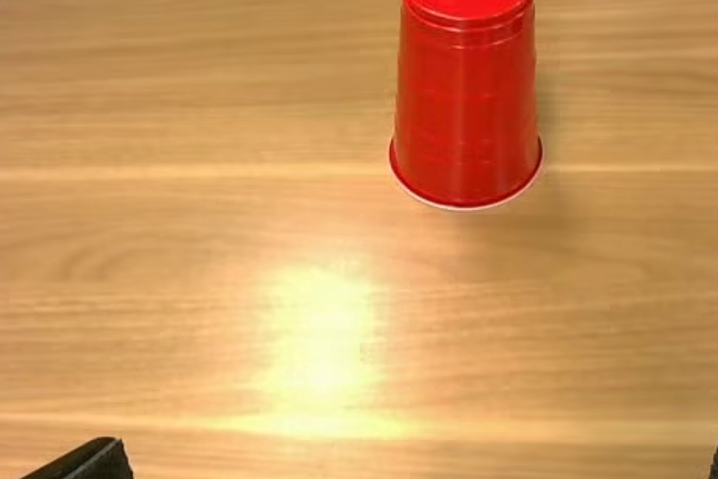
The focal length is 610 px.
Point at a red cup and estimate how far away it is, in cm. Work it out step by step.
Location: (466, 147)
Edges: (399, 78), (534, 78)
Span in pixels = 534 - 399 = 135 px
Real span ≈ 7.0 cm
Distance from the camera = focal length · real span / span in pixels = 610 · 7.0 / 135 = 31.6 cm
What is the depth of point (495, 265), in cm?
33.5
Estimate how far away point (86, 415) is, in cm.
29.6
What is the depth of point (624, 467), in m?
0.27
